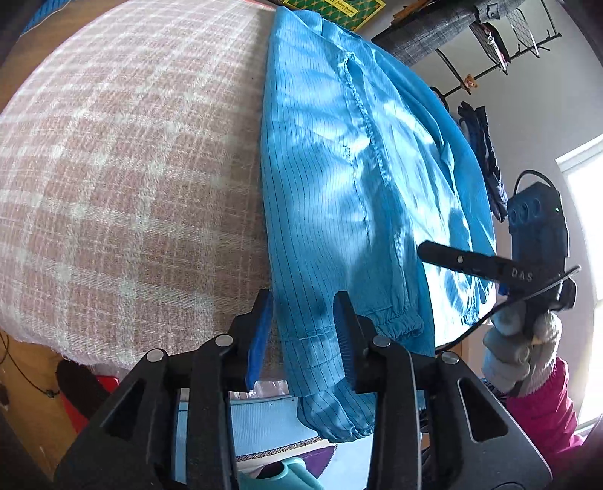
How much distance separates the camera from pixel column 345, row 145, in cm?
About 22.1 cm.
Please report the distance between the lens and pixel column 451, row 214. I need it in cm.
About 35.8 cm.
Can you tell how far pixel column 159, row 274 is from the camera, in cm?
About 11.8 cm.
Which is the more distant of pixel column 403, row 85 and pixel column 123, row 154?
Pixel column 403, row 85.
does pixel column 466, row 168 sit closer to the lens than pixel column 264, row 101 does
Nope.
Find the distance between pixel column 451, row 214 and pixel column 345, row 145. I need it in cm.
About 27.1 cm.
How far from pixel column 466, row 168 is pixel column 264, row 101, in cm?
About 53.4 cm.
